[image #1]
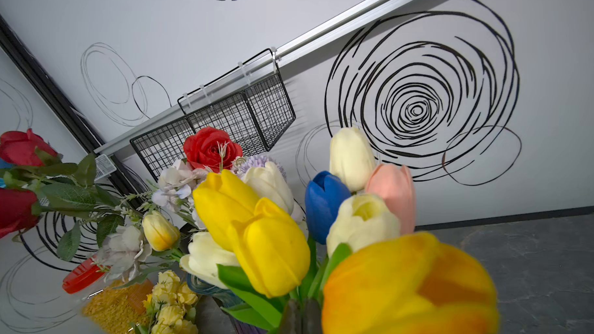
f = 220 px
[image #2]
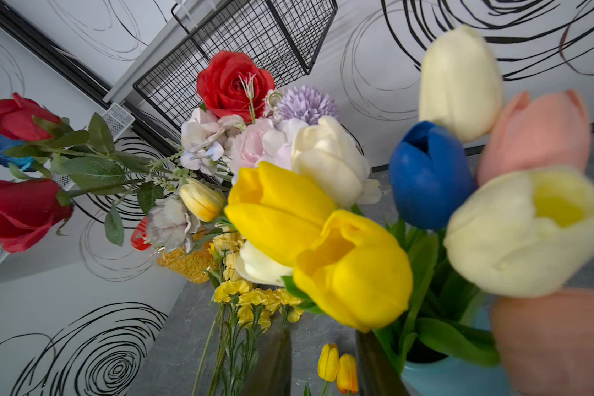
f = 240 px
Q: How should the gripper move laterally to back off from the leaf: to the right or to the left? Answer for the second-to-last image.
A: right
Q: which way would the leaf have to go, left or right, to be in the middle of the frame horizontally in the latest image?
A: right
